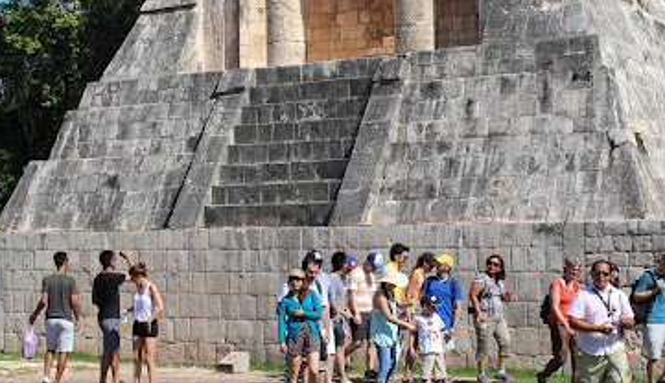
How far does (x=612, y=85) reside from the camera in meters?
18.8

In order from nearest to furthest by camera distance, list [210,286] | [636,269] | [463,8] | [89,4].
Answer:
[636,269], [210,286], [463,8], [89,4]

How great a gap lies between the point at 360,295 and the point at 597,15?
618cm

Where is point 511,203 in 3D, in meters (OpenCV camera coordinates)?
(2.15, 0.14, 18.49)

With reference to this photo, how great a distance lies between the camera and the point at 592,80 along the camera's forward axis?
1898 centimetres

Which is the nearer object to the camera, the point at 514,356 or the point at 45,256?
the point at 514,356

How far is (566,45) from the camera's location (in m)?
19.5

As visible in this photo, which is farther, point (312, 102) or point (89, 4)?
point (89, 4)

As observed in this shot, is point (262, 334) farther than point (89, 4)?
No

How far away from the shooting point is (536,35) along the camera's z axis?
20234 mm

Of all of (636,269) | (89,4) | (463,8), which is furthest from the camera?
(89,4)

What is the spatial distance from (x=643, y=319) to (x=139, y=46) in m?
11.1

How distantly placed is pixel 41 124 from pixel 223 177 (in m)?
18.4

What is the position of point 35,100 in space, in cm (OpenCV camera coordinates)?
(-735, -226, 3808)

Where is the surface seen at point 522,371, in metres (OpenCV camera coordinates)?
(2.15, 2.03, 17.50)

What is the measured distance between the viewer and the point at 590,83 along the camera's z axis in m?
19.0

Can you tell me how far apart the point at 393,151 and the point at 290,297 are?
18.5ft

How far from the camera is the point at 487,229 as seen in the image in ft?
58.7

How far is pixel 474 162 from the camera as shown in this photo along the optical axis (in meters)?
19.3

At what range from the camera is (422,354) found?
14754mm

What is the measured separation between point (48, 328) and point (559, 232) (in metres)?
5.74

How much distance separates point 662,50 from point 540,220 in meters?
4.56

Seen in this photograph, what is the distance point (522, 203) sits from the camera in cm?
1841
